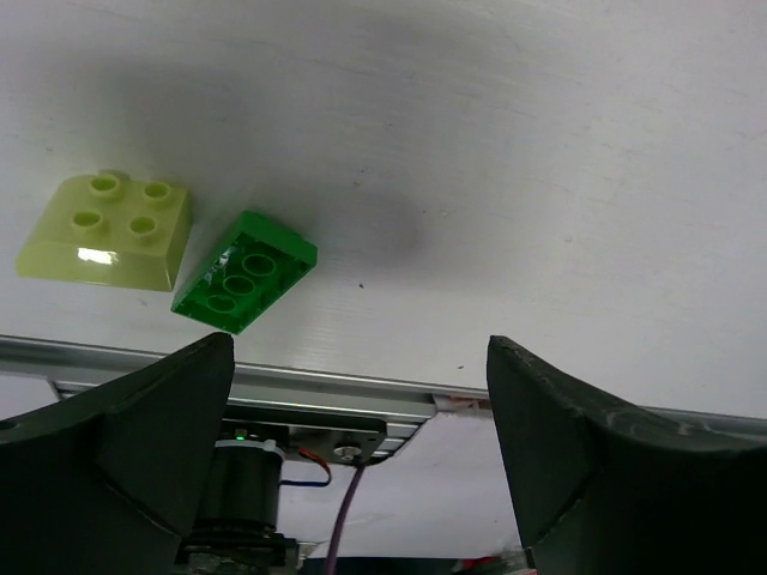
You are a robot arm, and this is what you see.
### Pushing the green lego at (259, 258) away from the pale yellow-green lego at (110, 230): left or right, camera view?
right

### If the image were mistakenly rotated 180 degrees, which side of centre would the pale yellow-green lego at (110, 230) land on, left or right?
right

